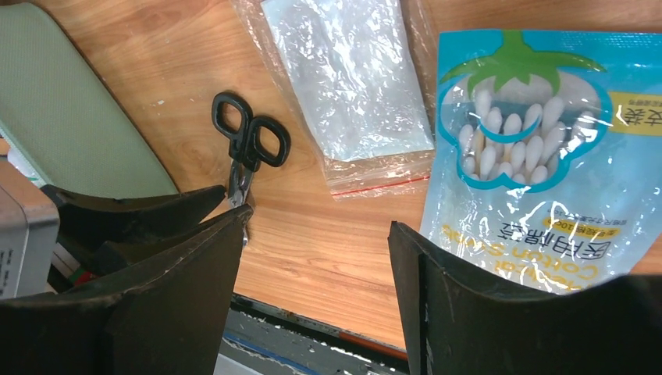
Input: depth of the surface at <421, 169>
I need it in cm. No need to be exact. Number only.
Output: 17
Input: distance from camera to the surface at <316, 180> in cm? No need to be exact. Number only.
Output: 22
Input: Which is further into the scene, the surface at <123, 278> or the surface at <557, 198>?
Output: surface at <557, 198>
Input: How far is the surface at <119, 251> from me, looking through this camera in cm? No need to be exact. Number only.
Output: 15
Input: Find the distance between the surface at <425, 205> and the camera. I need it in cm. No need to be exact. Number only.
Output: 17
